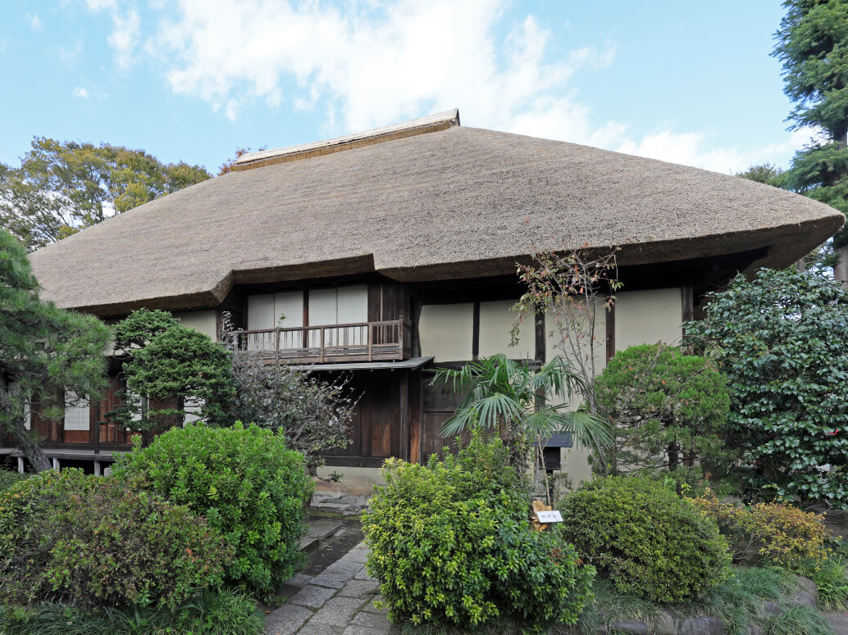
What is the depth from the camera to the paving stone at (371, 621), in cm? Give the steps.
Opposite edges: (353, 618), (389, 627)
True size parallel to the image plane ≈ 28.3 cm
Size in the image = √((389 − 353)² + (627 − 618)²) = 37 px
Focal length ≈ 480 px
Distance from the camera = focal length × true size ÷ size in the image = 480 × 28.3 ÷ 37 = 367.1 cm
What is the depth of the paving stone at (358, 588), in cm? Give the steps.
Opposite edges: (343, 587), (378, 589)
True size parallel to the image plane ≈ 31.2 cm
Size in the image = √((378 − 343)² + (589 − 587)²) = 35 px
Distance from the camera = focal length × true size ÷ size in the image = 480 × 31.2 ÷ 35 = 427.9 cm
